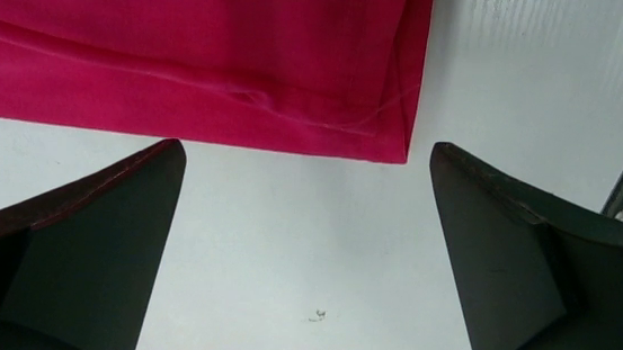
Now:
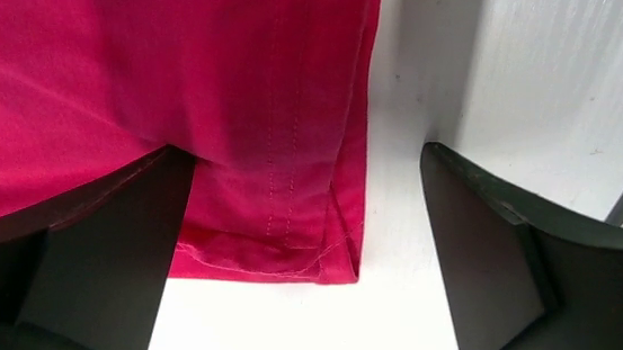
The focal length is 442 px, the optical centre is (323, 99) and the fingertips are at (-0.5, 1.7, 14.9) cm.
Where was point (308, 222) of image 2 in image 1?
[370, 77]
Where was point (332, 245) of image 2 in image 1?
[389, 103]
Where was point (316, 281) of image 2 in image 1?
[367, 155]
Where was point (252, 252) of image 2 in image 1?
[317, 105]
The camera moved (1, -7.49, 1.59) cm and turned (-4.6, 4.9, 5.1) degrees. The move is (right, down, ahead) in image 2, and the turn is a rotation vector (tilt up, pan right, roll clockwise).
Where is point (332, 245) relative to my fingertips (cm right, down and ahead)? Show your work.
Match in image 1: (389, 103)
Lens distortion: small
Without the rotation = (389, 103) rotated by (4.6, -4.9, -5.1) degrees = (349, 63)
Parallax in y = 63 - 245 = -182 px
Pixels from centre = 63 - 99 = -36 px
Depth = (focal length * move down - pixels from centre * move ahead) / parallax = (442 * (-7.49) - (-36) * 1.59) / (-182) = (-3310.58 - (-57.24)) / (-182) = -3253.34 / (-182) = 17.9 cm
Right of the camera = (x - centre x) * depth / focal length = (332 - 323) * 17.9 / 442 = 0.4 cm
Down from the camera = (y - centre y) * depth / focal length = (245 - 99) * 17.9 / 442 = 5.9 cm
From the fingertips = (right, down, depth) - fingertips = (0.4, 5.9, 17.9) - (-0.5, 1.7, 14.9) = (0.9, 4.2, 3.0) cm
Between the fingers? no
